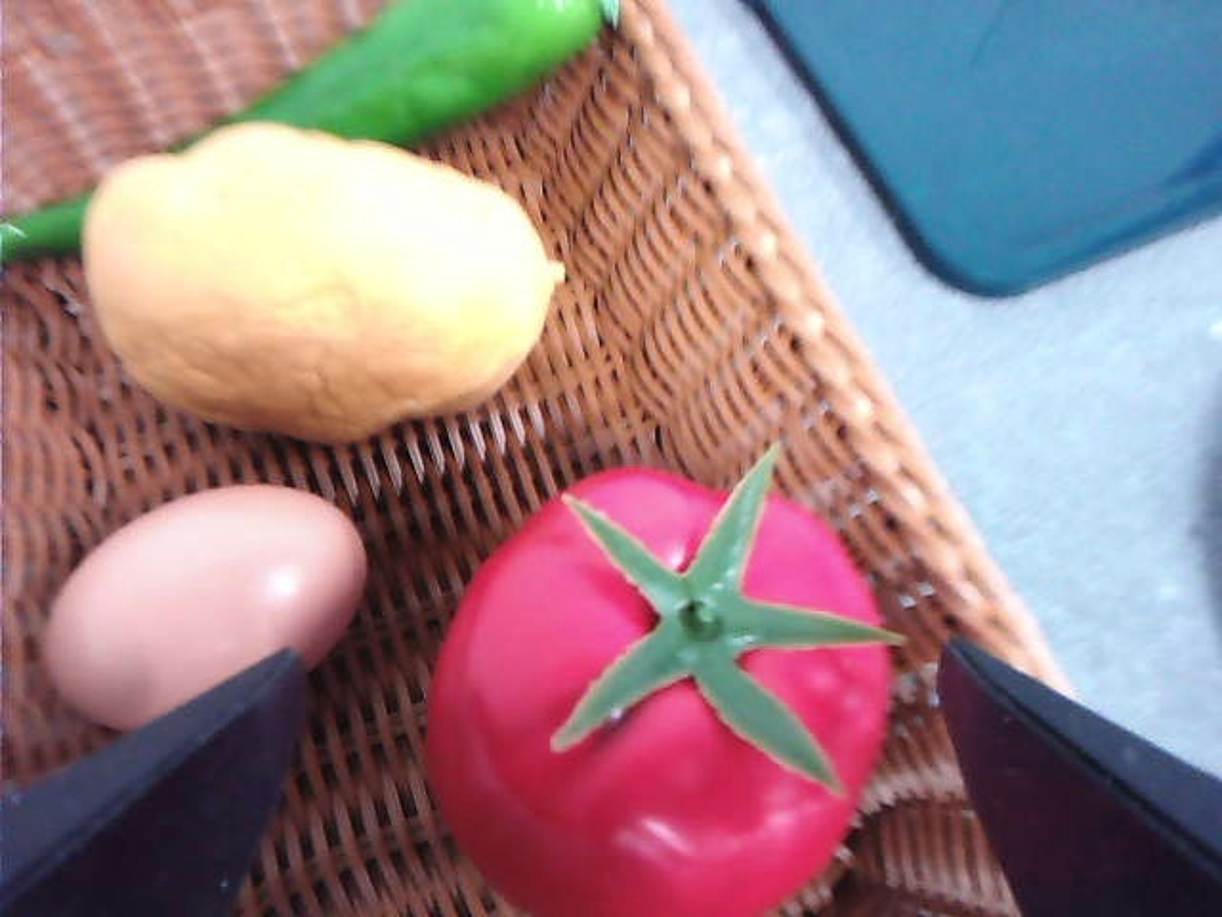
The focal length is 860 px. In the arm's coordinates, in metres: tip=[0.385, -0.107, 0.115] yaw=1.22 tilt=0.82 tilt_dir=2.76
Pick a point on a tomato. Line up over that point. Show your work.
Tomato: pixel (650, 763)
Where the gripper would land: (631, 675)
Error right in the image ≈ 0.002 m
Error up in the image ≈ -0.012 m
Image right, in the arm's axes = (cos(yaw), sin(yaw)) = (cos(1.22), sin(1.22)) = (0.344, 0.939)
Image up, in the arm's axes = (-sin(yaw), cos(yaw)) = (-0.939, 0.344)
Move = error right × image right + error up × image up = 0.002 × (0.344, 0.939) + (-0.012) × (-0.939, 0.344) = (0.012, -0.002) m
Target = tip + move = (0.385, -0.107) + (0.012, -0.002) = (0.397, -0.109) m
Length of the move = √(0.012² + (-0.002)²) = 0.012 m
Already lined up (within 0.02 m)? 0.012 < 0.02, so yes
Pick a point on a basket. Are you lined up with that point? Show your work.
Basket: pixel (802, 325)
Where the gripper would land: (631, 675)
Error right in the image ≈ 0.037 m
Error up in the image ≈ 0.074 m
Image right, in the arm's axes = (cos(yaw), sin(yaw)) = (cos(1.22), sin(1.22)) = (0.344, 0.939)
Image up, in the arm's axes = (-sin(yaw), cos(yaw)) = (-0.939, 0.344)
Move = error right × image right + error up × image up = 0.037 × (0.344, 0.939) + 0.074 × (-0.939, 0.344) = (-0.057, 0.060) m
Target = tip + move = (0.385, -0.107) + (-0.057, 0.060) = (0.328, -0.047) m
Length of the move = √((-0.057)² + 0.060²) = 0.083 m
Lined up (within 0.02 m)? 0.083 ≥ 0.02, so no
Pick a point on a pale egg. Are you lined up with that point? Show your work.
Pale egg: pixel (201, 602)
Where the gripper would land: (631, 675)
Error right in the image ≈ -0.079 m
Error up in the image ≈ 0.020 m
Image right, in the arm's axes = (cos(yaw), sin(yaw)) = (cos(1.22), sin(1.22)) = (0.344, 0.939)
Image up, in the arm's axes = (-sin(yaw), cos(yaw)) = (-0.939, 0.344)
Move = error right × image right + error up × image up = -0.079 × (0.344, 0.939) + 0.020 × (-0.939, 0.344) = (-0.046, -0.067) m
Target = tip + move = (0.385, -0.107) + (-0.046, -0.067) = (0.339, -0.174) m
Length of the move = √((-0.046)² + (-0.067)²) = 0.081 m
Lined up (within 0.02 m)? 0.081 ≥ 0.02, so no
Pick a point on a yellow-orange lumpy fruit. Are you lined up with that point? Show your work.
Yellow-orange lumpy fruit: pixel (316, 277)
Where the gripper would land: (631, 675)
Error right in the image ≈ -0.059 m
Error up in the image ≈ 0.077 m
Image right, in the arm's axes = (cos(yaw), sin(yaw)) = (cos(1.22), sin(1.22)) = (0.344, 0.939)
Image up, in the arm's axes = (-sin(yaw), cos(yaw)) = (-0.939, 0.344)
Move = error right × image right + error up × image up = -0.059 × (0.344, 0.939) + 0.077 × (-0.939, 0.344) = (-0.093, -0.029) m
Target = tip + move = (0.385, -0.107) + (-0.093, -0.029) = (0.292, -0.136) m
Length of the move = √((-0.093)² + (-0.029)²) = 0.097 m
Lined up (within 0.02 m)? 0.097 ≥ 0.02, so no
